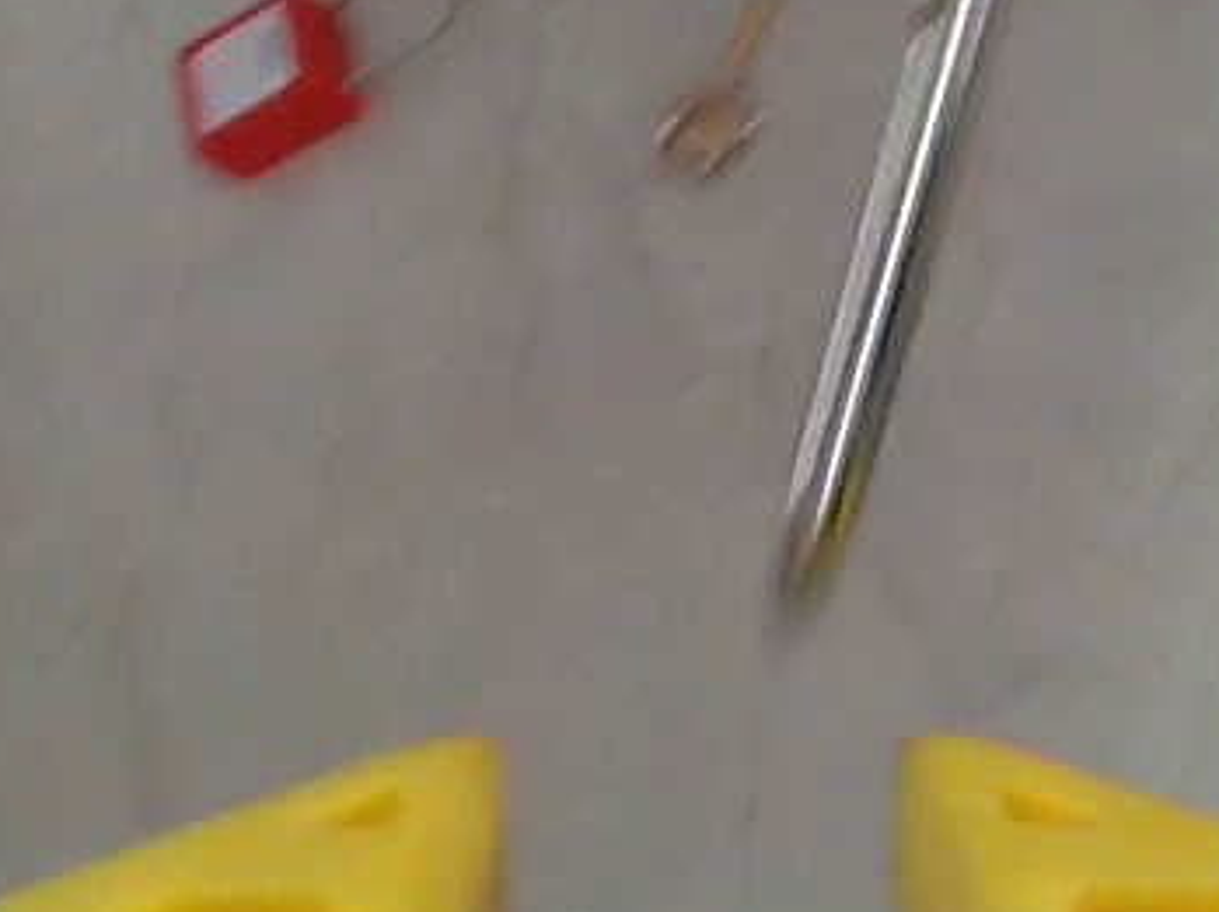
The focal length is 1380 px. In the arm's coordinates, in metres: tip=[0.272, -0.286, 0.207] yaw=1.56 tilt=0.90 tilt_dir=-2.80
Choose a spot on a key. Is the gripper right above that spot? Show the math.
Key: pixel (714, 89)
Spot straight below the gripper: (1096, 822)
Error right in the image ≈ -0.071 m
Error up in the image ≈ 0.167 m
Image right, in the arm's axes = (cos(yaw), sin(yaw)) = (cos(1.56), sin(1.56)) = (0.011, 1.000)
Image up, in the arm's axes = (-sin(yaw), cos(yaw)) = (-1.000, 0.011)
Move = error right · image right + error up · image up = -0.071 · (0.011, 1.000) + 0.167 · (-1.000, 0.011) = (-0.168, -0.069) m
New position = tip + move = (0.272, -0.286) + (-0.168, -0.069) = (0.104, -0.355) m
Distance to move = √((-0.168)² + (-0.069)²) = 0.182 m
Lined up (within 0.02 m)? 0.182 ≥ 0.02, so no
